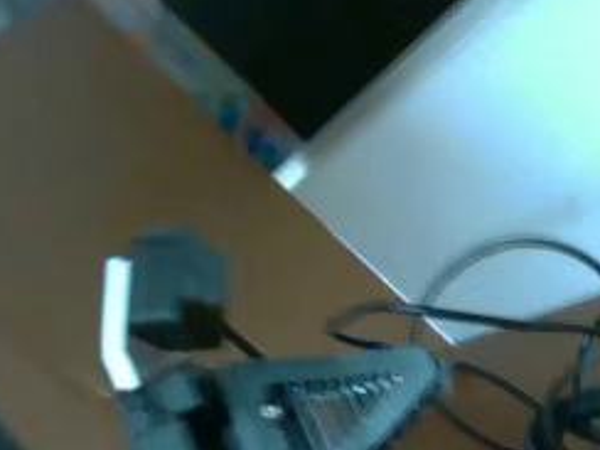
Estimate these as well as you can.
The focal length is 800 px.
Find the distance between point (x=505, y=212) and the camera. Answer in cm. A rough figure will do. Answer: 101
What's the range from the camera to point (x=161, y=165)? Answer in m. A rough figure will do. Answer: 1.17
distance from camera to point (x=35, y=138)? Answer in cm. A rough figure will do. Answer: 110
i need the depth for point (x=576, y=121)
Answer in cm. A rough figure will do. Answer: 85
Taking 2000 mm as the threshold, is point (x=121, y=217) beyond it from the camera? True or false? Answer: False
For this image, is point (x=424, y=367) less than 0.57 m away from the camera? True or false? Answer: True
